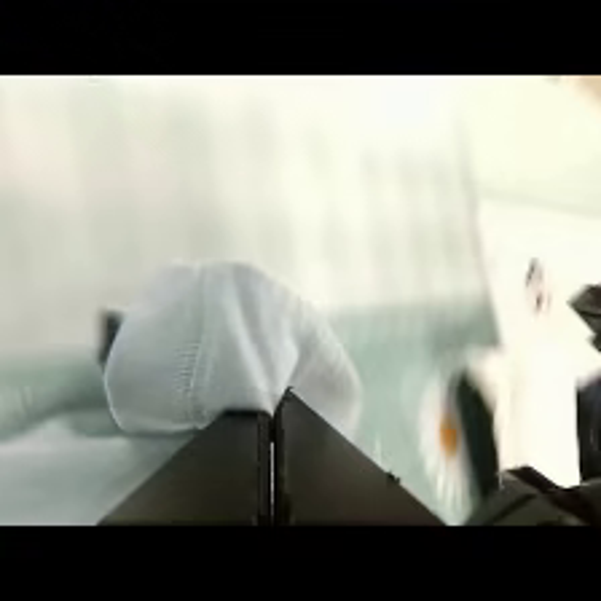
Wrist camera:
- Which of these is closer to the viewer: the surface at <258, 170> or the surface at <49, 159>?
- The surface at <49, 159>
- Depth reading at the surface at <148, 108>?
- 437 mm
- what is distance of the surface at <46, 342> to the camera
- 363 mm
